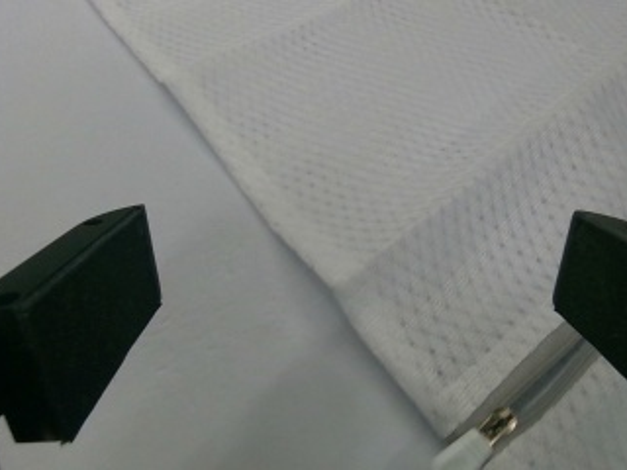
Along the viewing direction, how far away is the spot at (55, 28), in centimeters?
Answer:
Close to 28.1 cm.
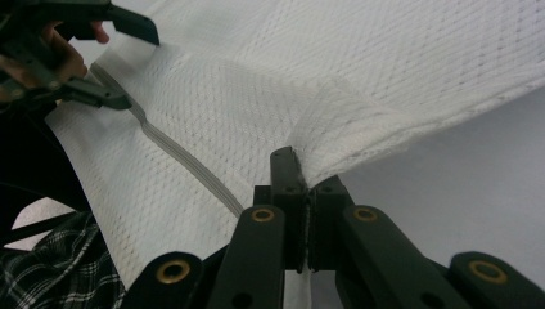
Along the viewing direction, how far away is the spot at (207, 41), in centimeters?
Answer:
Close to 26.4 cm.
